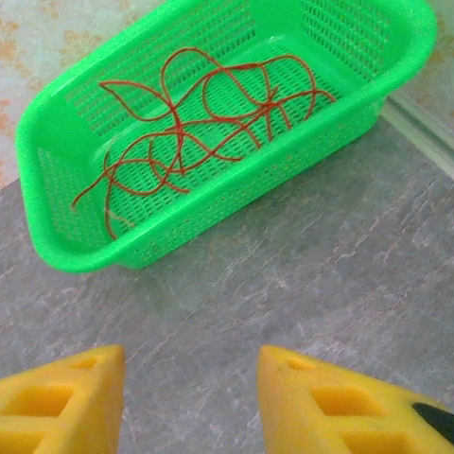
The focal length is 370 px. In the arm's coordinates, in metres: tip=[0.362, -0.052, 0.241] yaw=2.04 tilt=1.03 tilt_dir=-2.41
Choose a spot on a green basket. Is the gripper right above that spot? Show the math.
Green basket: pixel (362, 46)
Going straight down, the gripper lands at: (312, 409)
Offset right in the image ≈ 0.101 m
Offset up in the image ≈ 0.304 m
Image right, in the arm's axes = (cos(yaw), sin(yaw)) = (cos(2.04), sin(2.04)) = (-0.452, 0.892)
Image up, in the arm's axes = (-sin(yaw), cos(yaw)) = (-0.892, -0.452)
Move = offset right × image right + offset up × image up = 0.101 × (-0.452, 0.892) + 0.304 × (-0.892, -0.452) = (-0.317, -0.047) m
New position = tip + move = (0.362, -0.052) + (-0.317, -0.047) = (0.045, -0.099) m
Distance to move = √((-0.317)² + (-0.047)²) = 0.320 m
Lined up (within 0.02 m)? 0.320 ≥ 0.02, so no
